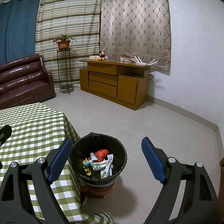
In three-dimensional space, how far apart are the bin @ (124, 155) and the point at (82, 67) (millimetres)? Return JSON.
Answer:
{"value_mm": 2159}
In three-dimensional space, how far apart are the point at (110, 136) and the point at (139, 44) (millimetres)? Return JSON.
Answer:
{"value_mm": 1624}
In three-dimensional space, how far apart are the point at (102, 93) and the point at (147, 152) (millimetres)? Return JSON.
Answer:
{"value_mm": 1740}
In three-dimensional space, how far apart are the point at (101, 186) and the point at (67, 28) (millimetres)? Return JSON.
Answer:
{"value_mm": 2568}
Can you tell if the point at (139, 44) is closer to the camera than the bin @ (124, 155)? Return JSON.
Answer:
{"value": false}
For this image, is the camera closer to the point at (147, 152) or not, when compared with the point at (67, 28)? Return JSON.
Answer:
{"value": true}
